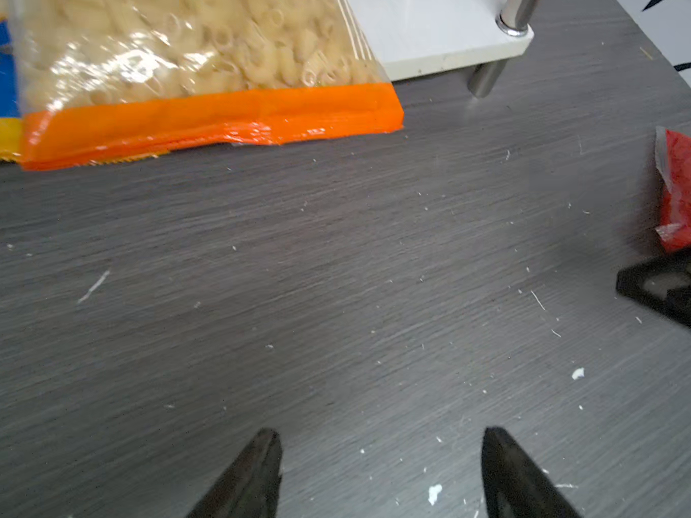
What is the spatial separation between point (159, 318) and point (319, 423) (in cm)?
11.7

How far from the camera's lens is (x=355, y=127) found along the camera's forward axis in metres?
0.21

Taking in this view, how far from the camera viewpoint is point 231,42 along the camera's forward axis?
16.6 centimetres

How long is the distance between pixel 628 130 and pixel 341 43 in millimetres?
359

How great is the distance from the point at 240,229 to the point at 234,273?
0.03 metres

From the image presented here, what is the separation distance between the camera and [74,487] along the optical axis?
191 millimetres

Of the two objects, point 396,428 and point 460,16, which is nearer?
point 396,428

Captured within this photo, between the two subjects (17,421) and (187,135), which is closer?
(187,135)

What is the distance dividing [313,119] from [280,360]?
0.460 ft

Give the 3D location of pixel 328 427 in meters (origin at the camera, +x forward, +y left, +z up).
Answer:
(0.212, 0.009, -0.097)

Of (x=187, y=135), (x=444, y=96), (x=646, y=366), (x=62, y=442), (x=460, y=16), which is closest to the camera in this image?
(x=187, y=135)

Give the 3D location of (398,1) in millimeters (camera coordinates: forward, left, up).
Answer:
(277, -45, 199)

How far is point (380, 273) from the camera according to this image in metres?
0.25

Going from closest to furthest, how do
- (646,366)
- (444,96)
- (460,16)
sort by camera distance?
(646,366) → (460,16) → (444,96)

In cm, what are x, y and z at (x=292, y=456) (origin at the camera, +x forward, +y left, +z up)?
(20.5, 3.0, -10.8)

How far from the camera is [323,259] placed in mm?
253

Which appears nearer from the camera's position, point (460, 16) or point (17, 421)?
point (17, 421)

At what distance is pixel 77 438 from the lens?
0.20 metres

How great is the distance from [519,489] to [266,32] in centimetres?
20.0

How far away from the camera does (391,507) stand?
200mm

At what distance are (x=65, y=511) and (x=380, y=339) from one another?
0.602 ft

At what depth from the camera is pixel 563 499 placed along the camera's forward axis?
0.220 ft

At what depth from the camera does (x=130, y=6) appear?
14.9 centimetres
